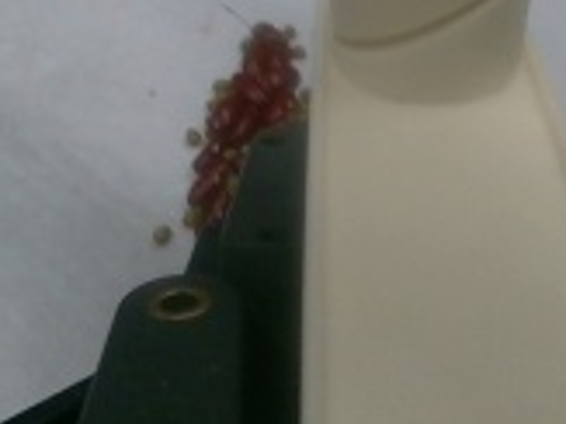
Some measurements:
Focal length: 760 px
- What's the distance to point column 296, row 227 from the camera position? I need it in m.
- 0.087 m.
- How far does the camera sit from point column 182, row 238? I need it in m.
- 0.201 m.
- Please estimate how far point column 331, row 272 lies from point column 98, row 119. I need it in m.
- 0.163 m.
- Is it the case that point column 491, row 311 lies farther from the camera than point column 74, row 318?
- No.
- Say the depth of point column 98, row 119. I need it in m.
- 0.228 m.
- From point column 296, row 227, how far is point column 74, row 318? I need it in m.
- 0.113 m.
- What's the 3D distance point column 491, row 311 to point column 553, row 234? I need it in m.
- 0.013 m.
